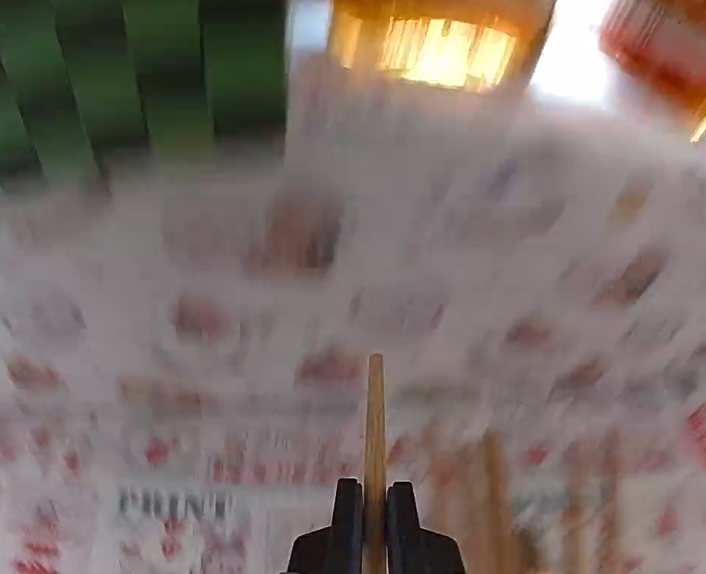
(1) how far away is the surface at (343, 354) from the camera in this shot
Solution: The surface at (343, 354) sits about 19.9 cm away.
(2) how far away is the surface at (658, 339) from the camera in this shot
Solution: The surface at (658, 339) sits about 21.5 cm away.
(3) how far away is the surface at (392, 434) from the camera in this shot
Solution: The surface at (392, 434) sits about 20.5 cm away.
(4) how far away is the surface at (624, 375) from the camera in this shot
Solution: The surface at (624, 375) sits about 23.7 cm away.
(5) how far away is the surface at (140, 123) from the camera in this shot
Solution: The surface at (140, 123) sits about 8.8 cm away.
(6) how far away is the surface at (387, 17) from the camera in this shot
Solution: The surface at (387, 17) sits about 12.9 cm away.
